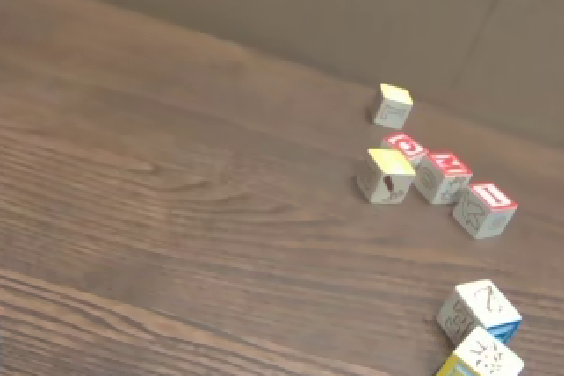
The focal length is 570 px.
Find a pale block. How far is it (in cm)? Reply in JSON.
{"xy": [478, 306], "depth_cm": 32.5}
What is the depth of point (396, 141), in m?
0.465
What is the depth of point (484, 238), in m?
0.436
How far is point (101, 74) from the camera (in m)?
0.481
